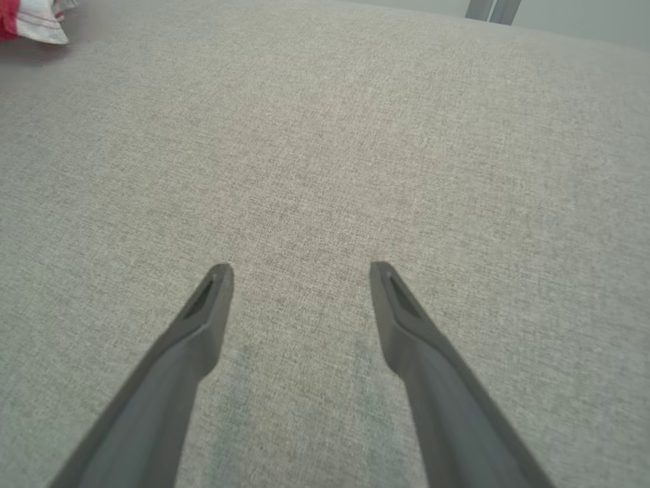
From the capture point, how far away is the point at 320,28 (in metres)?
0.29

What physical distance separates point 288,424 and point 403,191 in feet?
0.40

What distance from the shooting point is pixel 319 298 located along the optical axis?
0.497 feet

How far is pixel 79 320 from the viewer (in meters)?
0.15

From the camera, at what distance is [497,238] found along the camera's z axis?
0.555 ft

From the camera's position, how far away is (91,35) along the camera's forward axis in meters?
0.29

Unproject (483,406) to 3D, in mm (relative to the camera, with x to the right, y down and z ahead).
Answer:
(30, 30, 66)

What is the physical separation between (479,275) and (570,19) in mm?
603

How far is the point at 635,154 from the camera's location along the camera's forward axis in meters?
0.21

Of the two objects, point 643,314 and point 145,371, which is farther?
point 643,314

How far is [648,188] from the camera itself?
0.19m

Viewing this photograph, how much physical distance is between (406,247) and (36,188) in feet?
0.70

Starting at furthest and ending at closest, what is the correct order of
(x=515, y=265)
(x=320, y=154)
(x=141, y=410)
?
(x=320, y=154), (x=515, y=265), (x=141, y=410)

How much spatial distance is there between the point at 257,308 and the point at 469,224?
0.358 feet

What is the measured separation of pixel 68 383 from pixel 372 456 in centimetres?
13.1

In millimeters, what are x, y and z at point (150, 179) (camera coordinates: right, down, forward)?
(-100, -37, 187)

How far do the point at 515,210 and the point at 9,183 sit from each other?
0.952 feet

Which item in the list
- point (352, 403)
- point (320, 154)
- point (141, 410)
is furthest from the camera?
point (320, 154)

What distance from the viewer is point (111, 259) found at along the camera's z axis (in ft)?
0.53

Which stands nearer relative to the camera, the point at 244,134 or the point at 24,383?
the point at 24,383

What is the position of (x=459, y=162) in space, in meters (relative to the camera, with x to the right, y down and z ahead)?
(0.073, -0.045, 0.196)

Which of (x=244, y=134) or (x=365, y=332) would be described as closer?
(x=365, y=332)

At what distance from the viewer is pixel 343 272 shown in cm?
15.8
